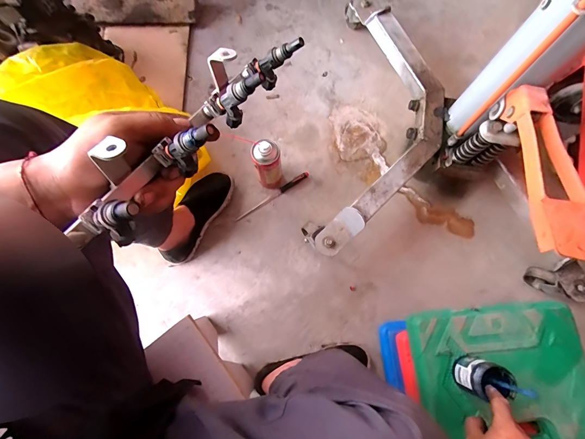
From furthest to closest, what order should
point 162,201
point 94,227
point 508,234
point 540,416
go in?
point 508,234 → point 540,416 → point 162,201 → point 94,227

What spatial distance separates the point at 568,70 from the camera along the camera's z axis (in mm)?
857

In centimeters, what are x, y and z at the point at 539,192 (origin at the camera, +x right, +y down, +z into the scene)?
(35.5, -3.9, 43.5)

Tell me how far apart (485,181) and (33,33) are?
3.655 ft

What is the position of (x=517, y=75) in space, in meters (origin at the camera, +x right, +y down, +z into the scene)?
(0.372, -0.238, 0.499)

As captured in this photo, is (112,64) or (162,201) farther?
(112,64)

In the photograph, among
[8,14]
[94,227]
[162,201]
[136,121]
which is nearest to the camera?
[94,227]

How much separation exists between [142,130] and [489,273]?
0.832 meters

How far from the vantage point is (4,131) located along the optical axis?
291 millimetres

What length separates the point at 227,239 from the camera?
0.778 metres

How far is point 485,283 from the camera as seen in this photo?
0.755 meters

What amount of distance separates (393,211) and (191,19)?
86.6 centimetres

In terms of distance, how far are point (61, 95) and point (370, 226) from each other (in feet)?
2.561

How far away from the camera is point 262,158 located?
66.4 centimetres

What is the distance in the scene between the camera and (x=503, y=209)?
792 mm

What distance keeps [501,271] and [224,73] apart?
796mm

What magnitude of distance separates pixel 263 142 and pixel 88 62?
42.8 centimetres

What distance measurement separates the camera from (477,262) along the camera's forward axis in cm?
77.5

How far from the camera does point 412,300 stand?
0.756 m

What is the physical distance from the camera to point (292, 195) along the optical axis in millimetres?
806

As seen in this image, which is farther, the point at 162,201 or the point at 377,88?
the point at 377,88

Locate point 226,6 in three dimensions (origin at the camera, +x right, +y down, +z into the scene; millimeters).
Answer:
(-210, -676, 959)

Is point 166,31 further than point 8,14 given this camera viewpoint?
Yes
